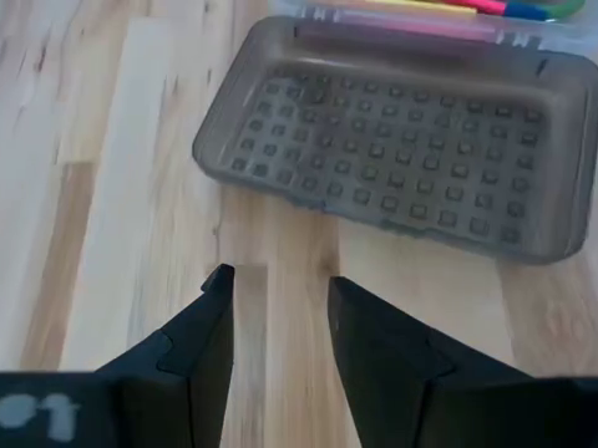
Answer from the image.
(1) How far into the scene is the lid, counting from the camera? Use millimetres. Tell me briefly.
Solution: That's 270 mm.
(2) What is the longest measurement of the lid? Use millimetres. Tell me briefly.
Solution: I'd say 251 mm.
